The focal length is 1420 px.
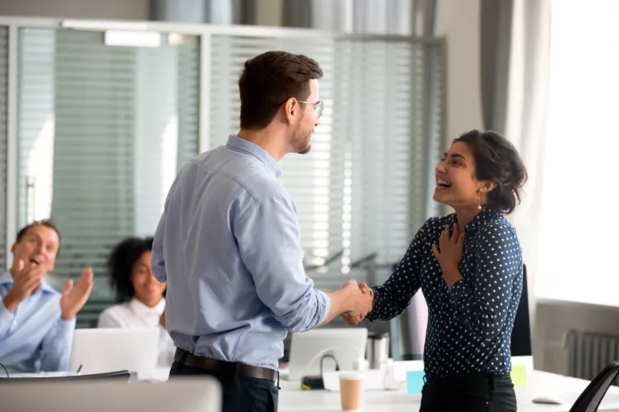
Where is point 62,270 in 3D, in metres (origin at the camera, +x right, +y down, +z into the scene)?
(-1.36, 0.36, 7.81)

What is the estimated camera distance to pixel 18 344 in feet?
19.3

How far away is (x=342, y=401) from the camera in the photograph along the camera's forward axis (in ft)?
14.0

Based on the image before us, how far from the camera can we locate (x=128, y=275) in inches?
277

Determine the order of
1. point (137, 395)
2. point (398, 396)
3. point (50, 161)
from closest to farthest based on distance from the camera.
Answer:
point (137, 395) → point (398, 396) → point (50, 161)

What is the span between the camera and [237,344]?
10.5 feet

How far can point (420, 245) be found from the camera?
3908mm

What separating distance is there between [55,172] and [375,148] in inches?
74.0

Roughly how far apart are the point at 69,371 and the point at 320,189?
3.27 metres

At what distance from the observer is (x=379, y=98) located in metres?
8.41

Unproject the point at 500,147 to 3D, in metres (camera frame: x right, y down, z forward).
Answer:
(0.52, -0.16, 3.85)

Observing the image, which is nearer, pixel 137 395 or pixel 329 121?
pixel 137 395

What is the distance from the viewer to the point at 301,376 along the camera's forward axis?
5.38 metres

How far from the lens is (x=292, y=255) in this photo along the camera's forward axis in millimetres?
3176

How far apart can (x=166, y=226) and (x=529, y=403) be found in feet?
5.17

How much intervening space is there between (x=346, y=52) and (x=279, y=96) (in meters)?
5.00

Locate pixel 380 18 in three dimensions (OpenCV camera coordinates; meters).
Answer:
(0.44, -1.18, 8.96)

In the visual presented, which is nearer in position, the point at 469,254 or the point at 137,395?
the point at 137,395

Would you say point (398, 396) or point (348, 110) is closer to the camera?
point (398, 396)

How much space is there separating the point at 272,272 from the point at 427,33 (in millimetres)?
6135

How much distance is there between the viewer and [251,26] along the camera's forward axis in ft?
27.3

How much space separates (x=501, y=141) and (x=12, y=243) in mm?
4336

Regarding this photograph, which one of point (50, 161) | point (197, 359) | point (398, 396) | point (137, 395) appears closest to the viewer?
point (137, 395)
